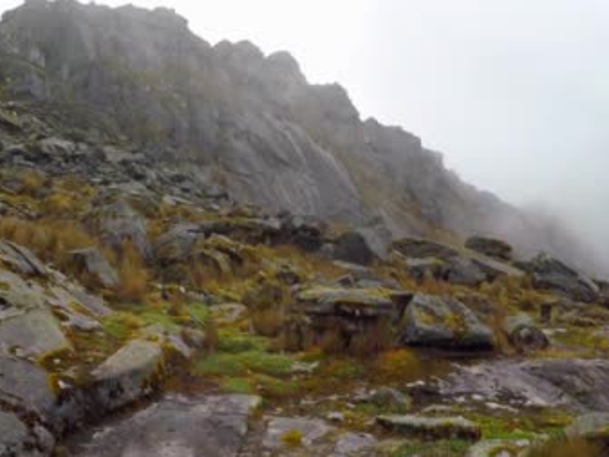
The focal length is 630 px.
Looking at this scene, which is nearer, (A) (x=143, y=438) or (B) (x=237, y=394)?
(A) (x=143, y=438)

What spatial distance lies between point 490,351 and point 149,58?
66.9 metres

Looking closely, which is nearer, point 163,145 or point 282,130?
point 163,145

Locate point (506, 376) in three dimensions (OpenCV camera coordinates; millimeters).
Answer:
(4728, 3475, 14945)

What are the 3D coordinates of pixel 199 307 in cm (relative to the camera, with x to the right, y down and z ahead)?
(-329, 249, 1952)

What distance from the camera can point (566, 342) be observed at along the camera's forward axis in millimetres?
20965

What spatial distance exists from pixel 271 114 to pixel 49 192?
161 ft

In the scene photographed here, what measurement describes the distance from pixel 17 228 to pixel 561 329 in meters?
19.2

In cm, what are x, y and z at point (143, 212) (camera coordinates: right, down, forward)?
(-847, -85, 3275)

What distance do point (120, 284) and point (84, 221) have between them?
861 centimetres

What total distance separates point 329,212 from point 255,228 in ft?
121

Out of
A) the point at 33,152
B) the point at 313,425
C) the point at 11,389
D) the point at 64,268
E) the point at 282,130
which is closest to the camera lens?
the point at 11,389

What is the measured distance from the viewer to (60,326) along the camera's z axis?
12.0 meters

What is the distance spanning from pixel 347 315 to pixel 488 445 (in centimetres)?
684

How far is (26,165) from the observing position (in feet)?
121

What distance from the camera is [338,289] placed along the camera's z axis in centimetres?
1728

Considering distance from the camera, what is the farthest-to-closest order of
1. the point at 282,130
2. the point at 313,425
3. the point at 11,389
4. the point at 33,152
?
1. the point at 282,130
2. the point at 33,152
3. the point at 313,425
4. the point at 11,389

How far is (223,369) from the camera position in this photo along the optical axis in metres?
13.9

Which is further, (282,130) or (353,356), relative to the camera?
(282,130)

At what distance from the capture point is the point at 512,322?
824 inches

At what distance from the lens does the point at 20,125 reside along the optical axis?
1836 inches

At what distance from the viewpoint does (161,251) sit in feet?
82.4

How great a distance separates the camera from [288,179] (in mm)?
68983
